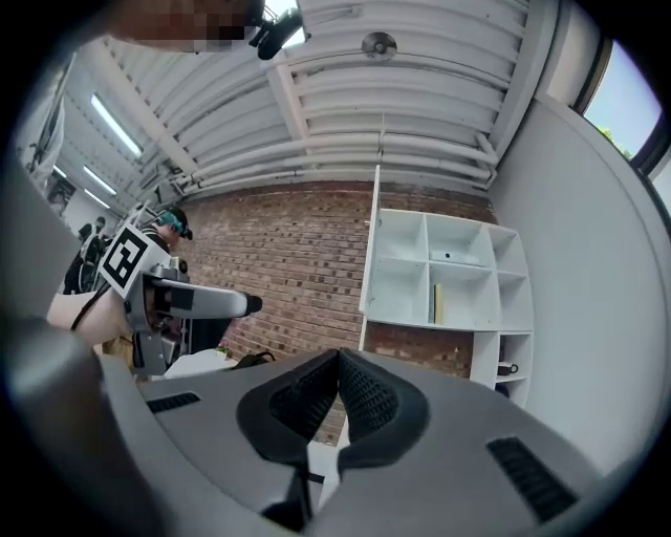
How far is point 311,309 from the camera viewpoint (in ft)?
3.784

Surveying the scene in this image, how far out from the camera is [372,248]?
21.35 inches

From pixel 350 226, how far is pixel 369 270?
92.7cm

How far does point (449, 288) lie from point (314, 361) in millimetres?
1148

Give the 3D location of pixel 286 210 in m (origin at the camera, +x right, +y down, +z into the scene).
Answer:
(-0.529, -0.604, 1.567)

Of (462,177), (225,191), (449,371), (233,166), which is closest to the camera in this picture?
(449,371)

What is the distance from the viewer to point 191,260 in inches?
63.83

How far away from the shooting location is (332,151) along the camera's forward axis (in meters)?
1.336

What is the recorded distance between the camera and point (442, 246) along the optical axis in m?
1.046

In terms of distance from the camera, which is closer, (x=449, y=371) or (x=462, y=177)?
(x=449, y=371)

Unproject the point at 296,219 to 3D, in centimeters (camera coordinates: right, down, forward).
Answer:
(-40.2, -47.2, 149.3)

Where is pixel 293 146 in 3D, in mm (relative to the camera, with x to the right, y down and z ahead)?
(-412, -1135, 1242)

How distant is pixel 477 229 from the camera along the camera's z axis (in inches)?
33.36

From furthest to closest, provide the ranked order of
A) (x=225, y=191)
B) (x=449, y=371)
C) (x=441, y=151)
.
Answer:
(x=225, y=191), (x=441, y=151), (x=449, y=371)

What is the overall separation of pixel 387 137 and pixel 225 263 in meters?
1.917

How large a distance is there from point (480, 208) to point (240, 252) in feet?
8.184

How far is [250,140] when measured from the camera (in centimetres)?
155.0

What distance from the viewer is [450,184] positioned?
131.0 cm

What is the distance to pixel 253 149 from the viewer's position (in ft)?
5.523

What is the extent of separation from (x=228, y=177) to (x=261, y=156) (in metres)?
0.667

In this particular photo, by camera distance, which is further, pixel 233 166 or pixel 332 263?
pixel 233 166

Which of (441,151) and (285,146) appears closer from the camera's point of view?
(441,151)

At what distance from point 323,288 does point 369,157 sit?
47.92 inches
